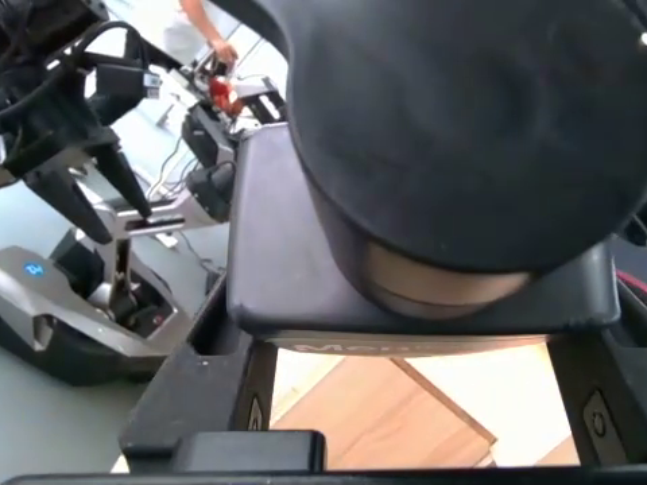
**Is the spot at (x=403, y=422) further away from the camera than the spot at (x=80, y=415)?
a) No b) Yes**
a) No

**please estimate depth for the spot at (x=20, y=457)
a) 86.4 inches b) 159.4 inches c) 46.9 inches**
c) 46.9 inches

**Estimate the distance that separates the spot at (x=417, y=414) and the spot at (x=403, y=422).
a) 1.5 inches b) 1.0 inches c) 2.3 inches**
b) 1.0 inches

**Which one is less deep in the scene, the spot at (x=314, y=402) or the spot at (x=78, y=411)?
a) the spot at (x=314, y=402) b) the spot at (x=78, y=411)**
a) the spot at (x=314, y=402)

